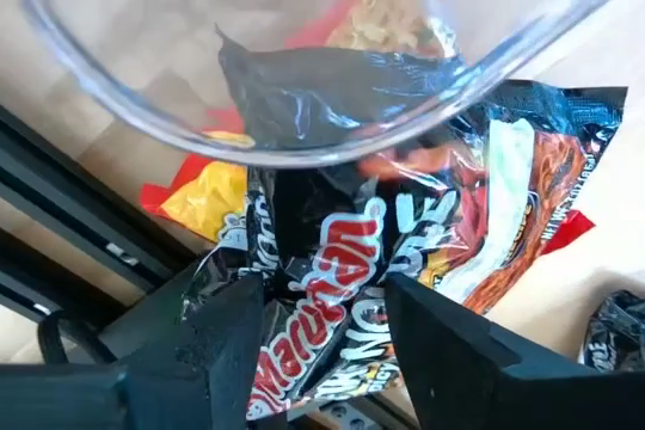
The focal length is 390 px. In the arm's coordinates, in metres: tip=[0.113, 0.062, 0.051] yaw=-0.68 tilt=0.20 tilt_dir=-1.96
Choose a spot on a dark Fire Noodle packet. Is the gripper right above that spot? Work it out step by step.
Dark Fire Noodle packet: pixel (367, 275)
Where the gripper would land: (323, 286)
Error right in the picture ~ 0.011 m
Error up in the picture ~ 0.007 m
Picture right, in the arm's axes = (cos(yaw), sin(yaw)) = (cos(-0.68), sin(-0.68)) = (0.778, -0.629)
Picture up, in the arm's axes = (-sin(yaw), cos(yaw)) = (0.629, 0.778)
Move = error right * picture right + error up * picture up = 0.011 * (0.778, -0.629) + 0.007 * (0.629, 0.778) = (0.013, -0.001) m
New position = tip + move = (0.113, 0.062) + (0.013, -0.001) = (0.126, 0.061) m
Distance to move = sqrt(0.013**2 + (-0.001)**2) = 0.013 m
Lined up (within 0.02 m)? 0.013 < 0.02, so yes
